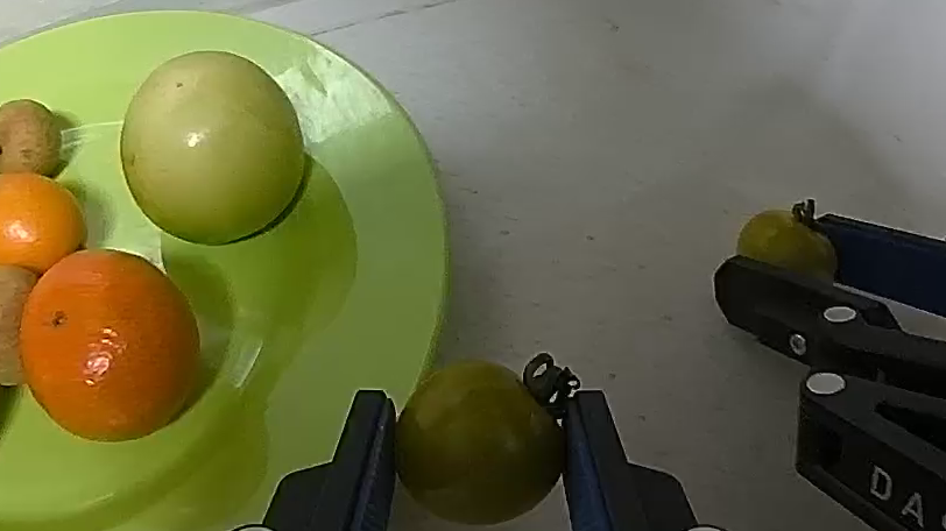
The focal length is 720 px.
Operator: I need the width of the green tomato near (475, 450). Use cm.
Robot: roughly 2.5 centimetres
Operator: quick check: the green plate near (320, 309) or the green tomato near (475, 450) closer to cam?
Robot: the green tomato
